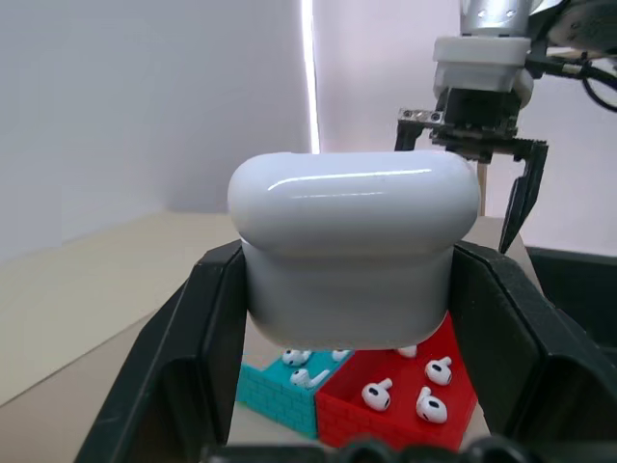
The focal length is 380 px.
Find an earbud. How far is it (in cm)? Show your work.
Location: (376, 395)
Edge pixels: (361, 392), (388, 395)
Size in the image = √((388 − 361)² + (395 − 392)²) = 27 px
True size ≈ 1.7 cm
Distance from the camera = focal length × true size / size in the image = 380 × 1.7 / 27 = 23.9 cm
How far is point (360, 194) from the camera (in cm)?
7.5
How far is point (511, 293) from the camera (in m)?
0.069
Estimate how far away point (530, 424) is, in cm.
6.5
